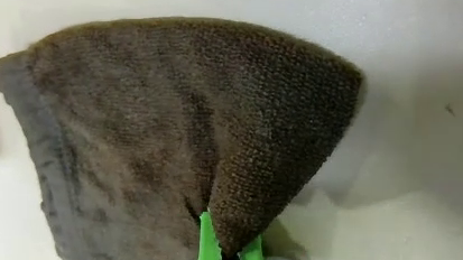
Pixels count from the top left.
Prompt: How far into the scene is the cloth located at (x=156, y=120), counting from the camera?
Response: The depth is 0.153 meters.

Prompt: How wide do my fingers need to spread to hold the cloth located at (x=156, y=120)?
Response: I'd say 0.083 meters.

